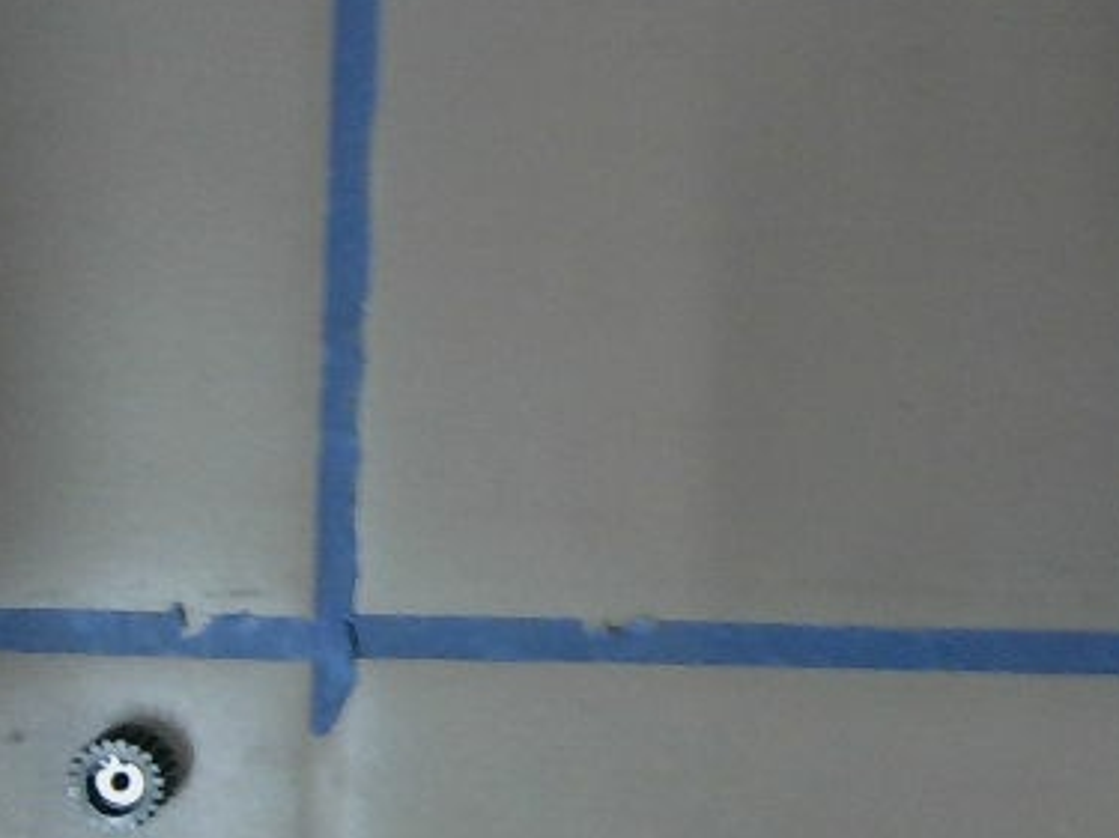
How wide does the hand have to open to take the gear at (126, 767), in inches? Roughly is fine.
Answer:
It measures about 1 inch.
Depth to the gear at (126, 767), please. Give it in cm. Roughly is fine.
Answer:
The depth is 31 centimeters.
